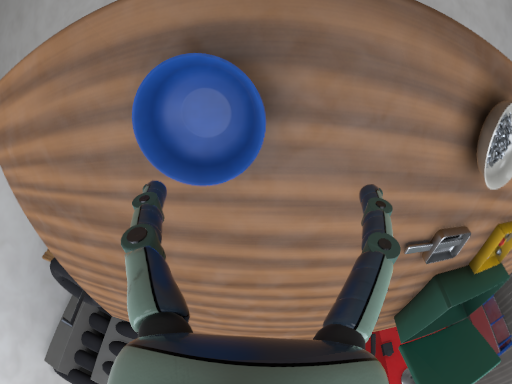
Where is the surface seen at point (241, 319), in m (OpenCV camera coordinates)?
(-0.029, 0.258, 0.381)

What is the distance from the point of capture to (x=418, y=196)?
19.3 centimetres

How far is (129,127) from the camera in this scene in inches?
6.43

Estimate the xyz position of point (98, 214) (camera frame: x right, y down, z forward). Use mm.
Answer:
(-208, 30, 230)

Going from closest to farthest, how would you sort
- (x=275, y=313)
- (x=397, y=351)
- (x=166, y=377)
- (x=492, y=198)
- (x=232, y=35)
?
(x=166, y=377)
(x=232, y=35)
(x=492, y=198)
(x=275, y=313)
(x=397, y=351)

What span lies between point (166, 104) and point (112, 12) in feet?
0.337

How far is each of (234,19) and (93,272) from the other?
0.481m

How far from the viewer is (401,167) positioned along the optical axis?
0.573ft

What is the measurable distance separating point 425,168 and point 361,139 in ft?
0.292

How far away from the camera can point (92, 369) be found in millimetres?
1414

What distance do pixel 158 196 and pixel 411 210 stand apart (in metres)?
0.254

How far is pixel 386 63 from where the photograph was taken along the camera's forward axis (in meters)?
0.123

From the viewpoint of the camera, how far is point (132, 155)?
0.180 m

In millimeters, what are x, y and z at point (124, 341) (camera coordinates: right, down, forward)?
(-1610, 1830, 1822)

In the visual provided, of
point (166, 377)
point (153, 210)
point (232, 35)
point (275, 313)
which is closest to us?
point (166, 377)

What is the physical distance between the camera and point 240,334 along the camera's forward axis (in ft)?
1.462

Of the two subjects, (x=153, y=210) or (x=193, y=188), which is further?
(x=193, y=188)

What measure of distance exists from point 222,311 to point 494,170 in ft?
1.612

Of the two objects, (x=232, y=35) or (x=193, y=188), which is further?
(x=193, y=188)

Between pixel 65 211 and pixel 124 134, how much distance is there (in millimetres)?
198

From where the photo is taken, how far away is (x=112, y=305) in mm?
435

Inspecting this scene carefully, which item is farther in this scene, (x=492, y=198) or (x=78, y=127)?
(x=492, y=198)

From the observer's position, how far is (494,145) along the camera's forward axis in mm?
132
